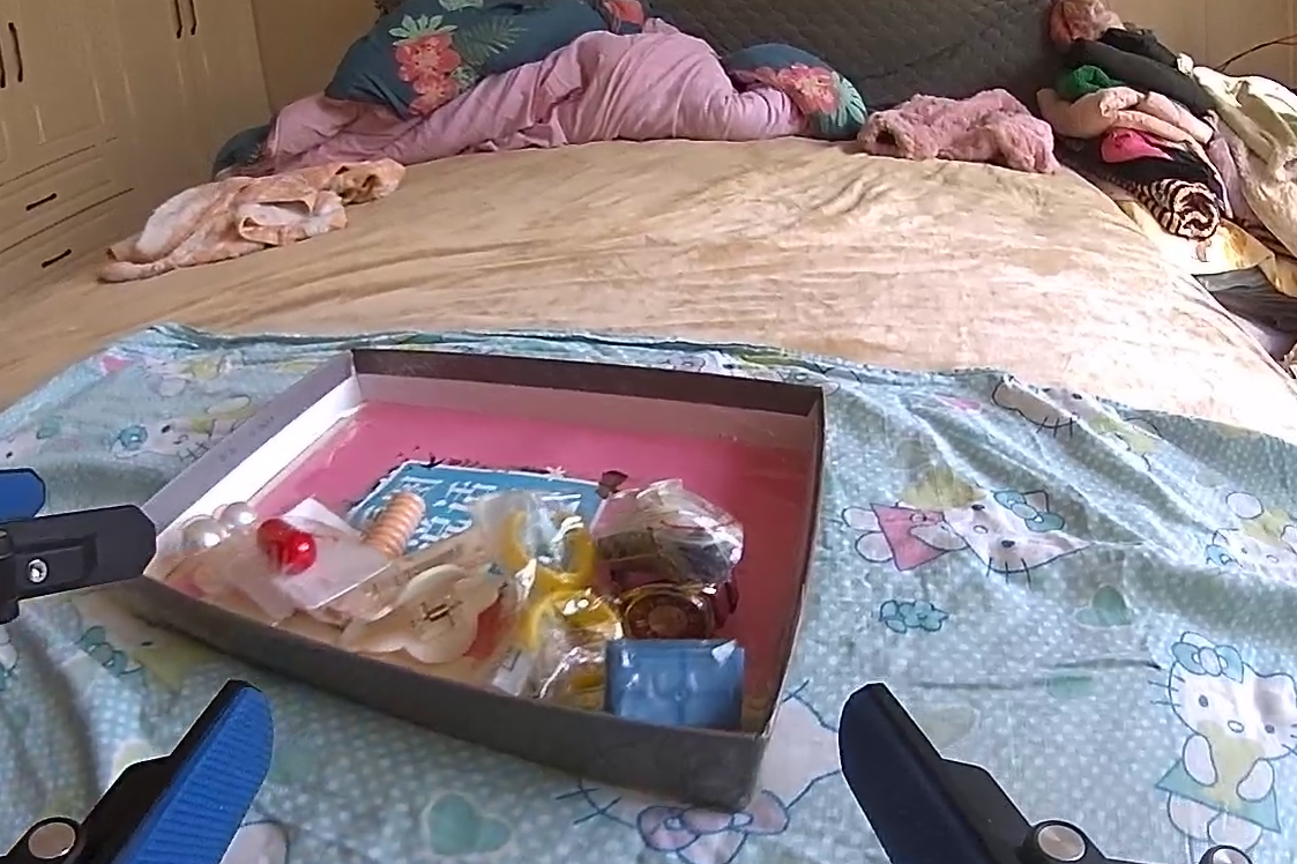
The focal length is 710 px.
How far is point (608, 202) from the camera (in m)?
0.89
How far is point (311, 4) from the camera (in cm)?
218.1
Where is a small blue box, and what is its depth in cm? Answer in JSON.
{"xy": [661, 682], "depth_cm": 21.0}
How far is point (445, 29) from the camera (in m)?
1.23
